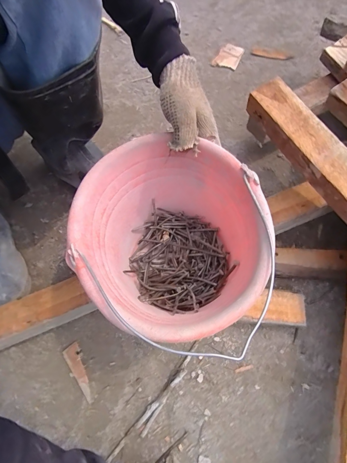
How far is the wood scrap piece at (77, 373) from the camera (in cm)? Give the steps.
Edge pixels: (69, 345), (92, 401)
Actual size ≈ 10.0 cm
Size in the image = √((92 − 69)² + (401 − 345)²) = 61 px
Focal length ≈ 270 px
Depth = focal length × actual size ÷ size in the image = 270 × 10.0 ÷ 61 = 44.3 cm
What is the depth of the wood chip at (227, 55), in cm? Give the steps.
Edge pixels: (231, 44), (220, 67)
Actual size ≈ 7.1 cm
Size in the image = √((231 − 220)² + (67 − 44)²) = 25 px
Depth = focal length × actual size ÷ size in the image = 270 × 7.1 ÷ 25 = 76.7 cm
